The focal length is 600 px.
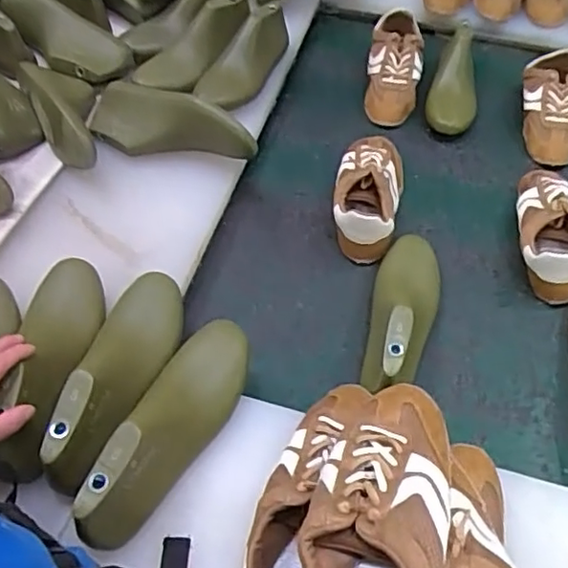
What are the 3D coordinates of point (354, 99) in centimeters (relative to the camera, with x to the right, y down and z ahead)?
(12.0, -31.3, 102.8)

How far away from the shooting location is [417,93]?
3.252ft

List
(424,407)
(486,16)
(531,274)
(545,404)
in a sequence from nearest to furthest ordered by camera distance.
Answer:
(424,407)
(545,404)
(531,274)
(486,16)

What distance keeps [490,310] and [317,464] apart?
1.214ft

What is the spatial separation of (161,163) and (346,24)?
530mm

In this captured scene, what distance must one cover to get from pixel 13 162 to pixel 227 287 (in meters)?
0.34

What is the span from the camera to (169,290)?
2.209ft

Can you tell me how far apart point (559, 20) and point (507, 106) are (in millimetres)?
252

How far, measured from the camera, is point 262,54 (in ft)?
2.99

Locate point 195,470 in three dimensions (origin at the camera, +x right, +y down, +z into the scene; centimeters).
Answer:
(-9.0, 19.0, 61.2)

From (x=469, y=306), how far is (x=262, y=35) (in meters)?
0.51

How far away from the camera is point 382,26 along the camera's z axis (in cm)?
102.4

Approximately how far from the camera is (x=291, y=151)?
948 millimetres

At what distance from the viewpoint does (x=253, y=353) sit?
29.13 inches

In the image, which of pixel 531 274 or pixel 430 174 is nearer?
pixel 531 274

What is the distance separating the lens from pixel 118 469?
50.9 centimetres

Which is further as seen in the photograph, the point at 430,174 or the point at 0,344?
the point at 430,174

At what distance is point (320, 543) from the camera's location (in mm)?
467

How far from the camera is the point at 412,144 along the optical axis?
970 mm

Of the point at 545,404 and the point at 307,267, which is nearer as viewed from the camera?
the point at 545,404

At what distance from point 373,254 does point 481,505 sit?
1.180 feet

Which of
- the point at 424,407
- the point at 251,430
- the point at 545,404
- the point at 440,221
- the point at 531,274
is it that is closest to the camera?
the point at 424,407

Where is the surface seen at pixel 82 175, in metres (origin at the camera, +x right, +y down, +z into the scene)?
(-0.272, -0.147, 0.816)
